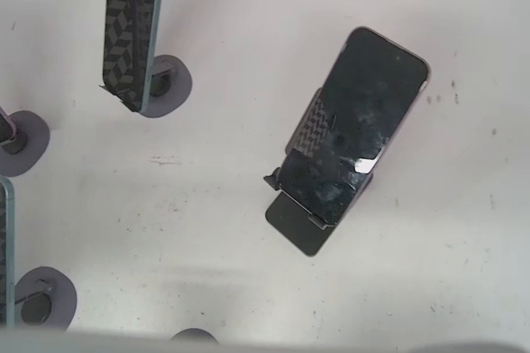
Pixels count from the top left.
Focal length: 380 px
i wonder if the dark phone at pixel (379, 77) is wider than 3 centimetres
Yes.
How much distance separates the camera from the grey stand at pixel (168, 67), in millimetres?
510 millimetres or so.
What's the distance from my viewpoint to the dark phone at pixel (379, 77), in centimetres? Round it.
30 centimetres.
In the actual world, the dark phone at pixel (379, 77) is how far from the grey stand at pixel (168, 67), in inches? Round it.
Somewhere around 12 inches.
